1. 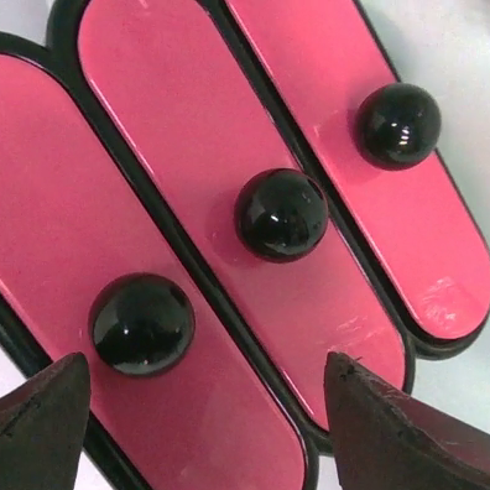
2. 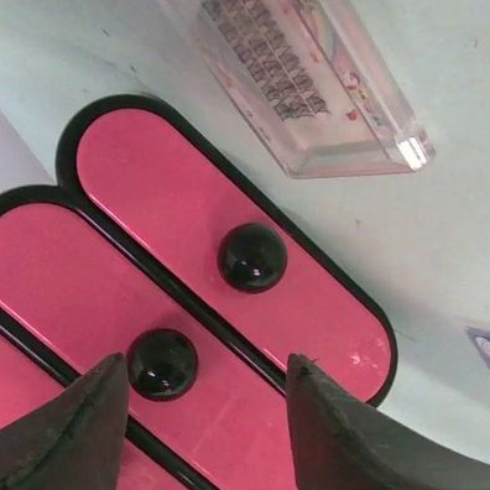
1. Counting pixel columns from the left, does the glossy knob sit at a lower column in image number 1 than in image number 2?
yes
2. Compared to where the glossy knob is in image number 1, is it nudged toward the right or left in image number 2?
right
